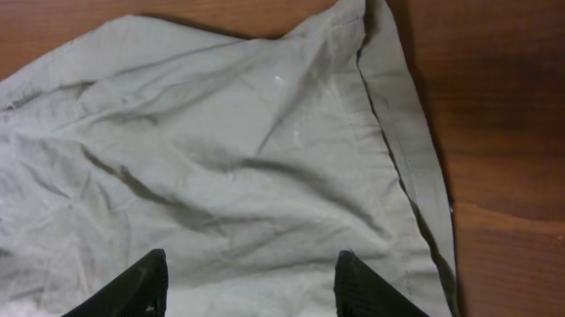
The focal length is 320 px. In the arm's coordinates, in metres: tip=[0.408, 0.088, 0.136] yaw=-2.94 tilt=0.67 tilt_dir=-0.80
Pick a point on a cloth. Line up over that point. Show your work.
Cloth: at (229, 150)
Going straight down, the gripper lands at: (333, 231)
Error right in the picture ≈ -0.082 m
Error up in the picture ≈ 0.063 m
Picture right, in the arm's axes = (cos(yaw), sin(yaw)) = (cos(-2.94), sin(-2.94)) = (-0.980, -0.200)
Picture up, in the arm's axes = (-sin(yaw), cos(yaw)) = (0.200, -0.980)
Move = error right · picture right + error up · picture up = -0.082 · (-0.980, -0.200) + 0.063 · (0.200, -0.980) = (0.093, -0.045) m
Goal = tip + move = (0.408, 0.088) + (0.093, -0.045) = (0.501, 0.043) m
Distance to move = √(0.093² + (-0.045)²) = 0.103 m
Already lined up (within 0.02 m)? 0.103 ≥ 0.02, so no
